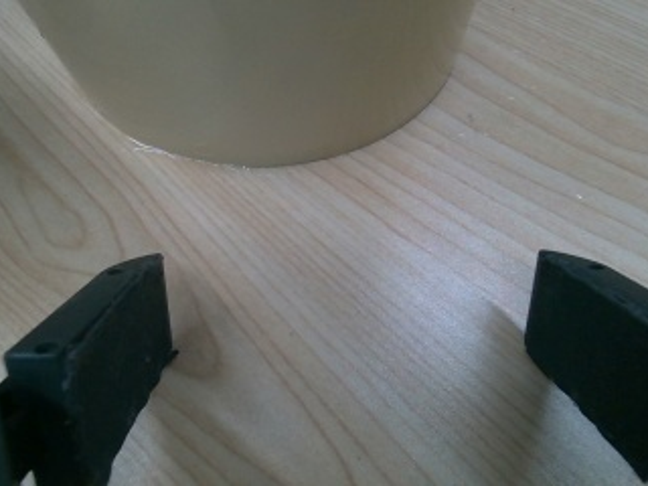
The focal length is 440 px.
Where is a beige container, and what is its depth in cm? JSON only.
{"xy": [254, 84], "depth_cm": 9.8}
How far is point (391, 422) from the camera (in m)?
0.092
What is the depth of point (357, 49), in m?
0.097
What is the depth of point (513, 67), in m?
0.145
